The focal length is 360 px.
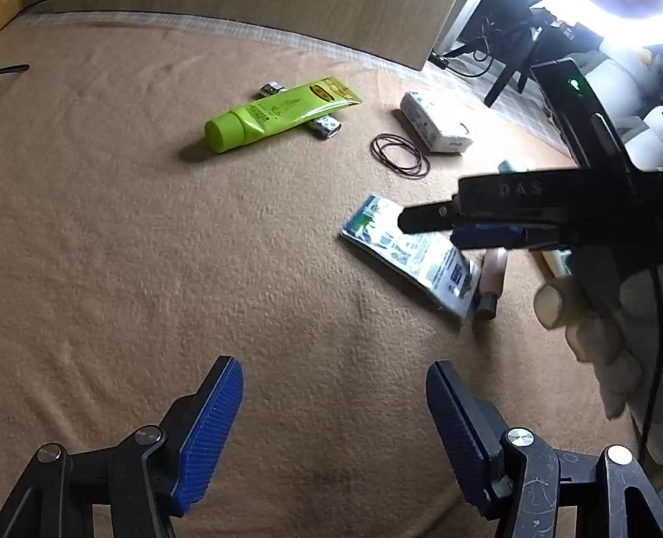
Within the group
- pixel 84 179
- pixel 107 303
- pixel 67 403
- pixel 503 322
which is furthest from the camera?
pixel 503 322

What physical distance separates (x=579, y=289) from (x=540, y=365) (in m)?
0.117

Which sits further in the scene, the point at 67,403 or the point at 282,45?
the point at 282,45

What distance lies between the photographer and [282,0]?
1.217 feet

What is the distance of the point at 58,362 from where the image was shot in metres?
0.157

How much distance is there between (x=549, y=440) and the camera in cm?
22.9

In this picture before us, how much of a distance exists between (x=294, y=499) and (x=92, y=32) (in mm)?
513

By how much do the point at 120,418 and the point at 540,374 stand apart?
302 mm

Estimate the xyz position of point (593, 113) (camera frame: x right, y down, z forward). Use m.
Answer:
(0.142, -0.085, 0.146)

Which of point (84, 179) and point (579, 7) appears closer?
point (84, 179)

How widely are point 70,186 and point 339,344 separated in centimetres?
22.1

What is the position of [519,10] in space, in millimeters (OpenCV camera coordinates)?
(296, -408, 407)

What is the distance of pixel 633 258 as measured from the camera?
0.138m

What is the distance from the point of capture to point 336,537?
0.160 metres

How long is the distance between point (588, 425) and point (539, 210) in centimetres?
23.5

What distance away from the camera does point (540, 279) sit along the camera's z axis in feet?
1.032

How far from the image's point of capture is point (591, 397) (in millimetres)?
265

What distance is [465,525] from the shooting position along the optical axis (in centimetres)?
18.0

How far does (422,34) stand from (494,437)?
0.503 meters

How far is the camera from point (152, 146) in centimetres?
24.7

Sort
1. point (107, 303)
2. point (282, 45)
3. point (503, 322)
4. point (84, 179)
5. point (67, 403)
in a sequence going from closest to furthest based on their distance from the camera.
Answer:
point (67, 403) → point (107, 303) → point (84, 179) → point (503, 322) → point (282, 45)

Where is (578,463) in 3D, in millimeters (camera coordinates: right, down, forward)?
(57, 46, 61)

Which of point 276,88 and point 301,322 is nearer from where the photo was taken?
point 301,322
